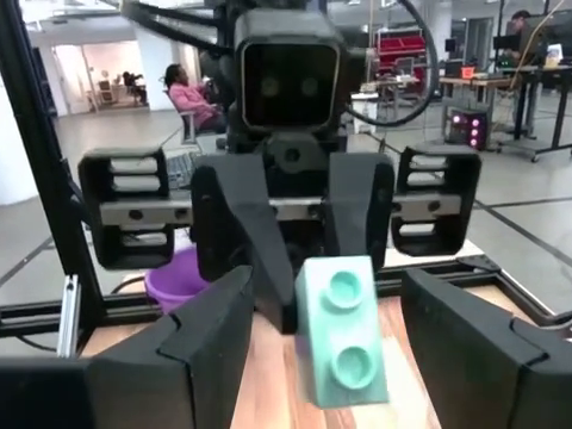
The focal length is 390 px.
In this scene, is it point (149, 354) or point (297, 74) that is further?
point (297, 74)

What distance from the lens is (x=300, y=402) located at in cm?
50.0

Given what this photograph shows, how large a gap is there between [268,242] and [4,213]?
14.357ft

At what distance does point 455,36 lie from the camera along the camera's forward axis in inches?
201.90

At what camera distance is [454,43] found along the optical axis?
5158 millimetres

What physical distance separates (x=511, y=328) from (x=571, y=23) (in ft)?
17.63

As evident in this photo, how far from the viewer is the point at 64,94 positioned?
16.954ft

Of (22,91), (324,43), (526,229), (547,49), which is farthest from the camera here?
(547,49)

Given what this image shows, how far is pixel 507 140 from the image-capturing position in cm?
468.8

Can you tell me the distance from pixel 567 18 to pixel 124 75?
5.32 meters

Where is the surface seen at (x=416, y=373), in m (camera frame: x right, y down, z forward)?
(0.180, 0.219, 0.528)

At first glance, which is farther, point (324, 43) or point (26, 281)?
point (26, 281)

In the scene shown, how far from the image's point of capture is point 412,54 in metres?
5.35

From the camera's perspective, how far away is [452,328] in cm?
7.8

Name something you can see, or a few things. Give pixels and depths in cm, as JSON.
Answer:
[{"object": "pale teal studded brick", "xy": [340, 337], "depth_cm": 8.3}]

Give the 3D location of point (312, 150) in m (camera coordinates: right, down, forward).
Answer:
(0.013, -0.031, 0.188)

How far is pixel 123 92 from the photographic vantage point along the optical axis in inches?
207.96

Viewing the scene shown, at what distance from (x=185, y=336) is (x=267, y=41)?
0.14m
